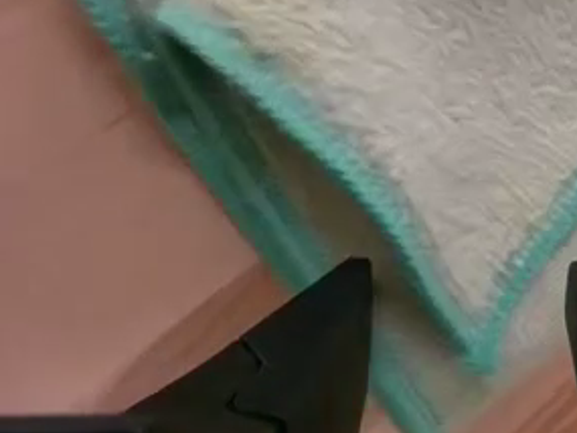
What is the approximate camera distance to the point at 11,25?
10.7 cm

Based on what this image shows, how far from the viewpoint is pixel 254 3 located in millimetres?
100

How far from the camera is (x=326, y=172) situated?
118 mm

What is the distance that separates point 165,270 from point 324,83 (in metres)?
0.042

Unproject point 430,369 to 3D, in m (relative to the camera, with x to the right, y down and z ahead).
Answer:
(0.029, 0.031, 0.131)

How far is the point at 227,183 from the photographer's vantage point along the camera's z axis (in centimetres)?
11.8

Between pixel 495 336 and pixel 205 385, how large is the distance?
7.6 centimetres

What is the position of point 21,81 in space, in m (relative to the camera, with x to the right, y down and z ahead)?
(-0.040, -0.021, 0.108)

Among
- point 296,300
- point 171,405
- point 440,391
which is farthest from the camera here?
point 440,391

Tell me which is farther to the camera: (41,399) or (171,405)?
(41,399)

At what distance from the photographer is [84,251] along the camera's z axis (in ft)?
0.379

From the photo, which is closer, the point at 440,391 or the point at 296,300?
the point at 296,300

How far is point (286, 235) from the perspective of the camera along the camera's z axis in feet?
0.397

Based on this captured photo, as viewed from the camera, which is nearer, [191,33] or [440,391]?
[191,33]

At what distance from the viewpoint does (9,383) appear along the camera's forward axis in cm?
11.7

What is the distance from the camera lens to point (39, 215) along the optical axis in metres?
0.113

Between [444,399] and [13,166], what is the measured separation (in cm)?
9.0

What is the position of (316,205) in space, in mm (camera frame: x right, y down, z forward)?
(6, -2, 120)

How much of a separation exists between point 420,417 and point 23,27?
0.328 ft

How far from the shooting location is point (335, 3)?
10.3 cm

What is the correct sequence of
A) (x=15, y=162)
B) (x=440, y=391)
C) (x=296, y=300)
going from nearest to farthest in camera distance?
(x=296, y=300) → (x=15, y=162) → (x=440, y=391)

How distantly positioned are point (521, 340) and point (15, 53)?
4.11 inches
